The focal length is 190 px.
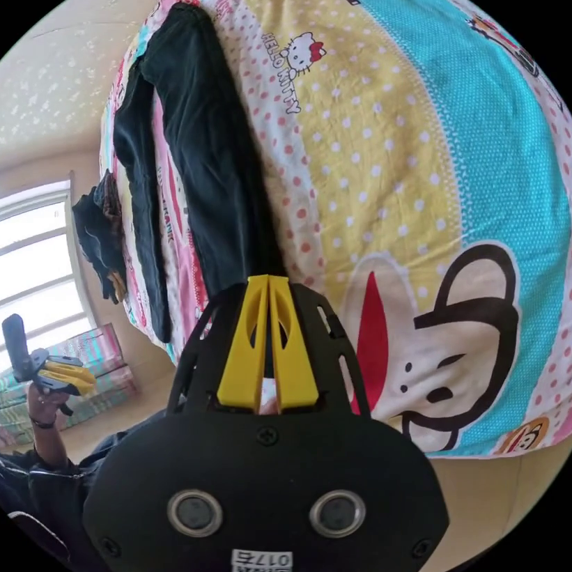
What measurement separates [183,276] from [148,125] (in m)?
0.393

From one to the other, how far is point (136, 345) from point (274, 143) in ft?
6.773

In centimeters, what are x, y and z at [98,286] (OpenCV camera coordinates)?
(-167.5, 0.4, 122.7)

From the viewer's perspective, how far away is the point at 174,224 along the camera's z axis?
0.336 meters

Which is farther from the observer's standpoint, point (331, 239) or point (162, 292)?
point (162, 292)

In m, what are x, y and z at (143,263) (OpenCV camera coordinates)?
(-0.403, -0.066, 0.457)

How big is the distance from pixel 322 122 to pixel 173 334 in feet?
1.692

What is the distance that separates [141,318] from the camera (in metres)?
0.731

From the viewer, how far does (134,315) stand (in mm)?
863

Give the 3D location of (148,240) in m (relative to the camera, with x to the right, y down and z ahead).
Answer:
(-0.343, -0.116, 0.399)

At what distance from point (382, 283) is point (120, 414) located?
2255 mm

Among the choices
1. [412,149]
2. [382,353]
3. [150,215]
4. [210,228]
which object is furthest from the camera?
[150,215]

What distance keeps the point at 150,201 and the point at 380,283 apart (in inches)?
19.06

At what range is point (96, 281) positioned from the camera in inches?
47.36

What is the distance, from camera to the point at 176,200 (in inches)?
11.83

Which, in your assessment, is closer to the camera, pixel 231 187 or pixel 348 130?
pixel 348 130

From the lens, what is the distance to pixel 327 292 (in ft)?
0.579

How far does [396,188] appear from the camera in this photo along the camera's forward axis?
0.118 meters

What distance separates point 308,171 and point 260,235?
0.073 m

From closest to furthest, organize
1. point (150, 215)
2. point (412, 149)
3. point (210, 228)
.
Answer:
point (412, 149) → point (210, 228) → point (150, 215)

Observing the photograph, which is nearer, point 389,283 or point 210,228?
point 389,283

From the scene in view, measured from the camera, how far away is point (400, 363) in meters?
0.143

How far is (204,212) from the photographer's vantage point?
0.710ft
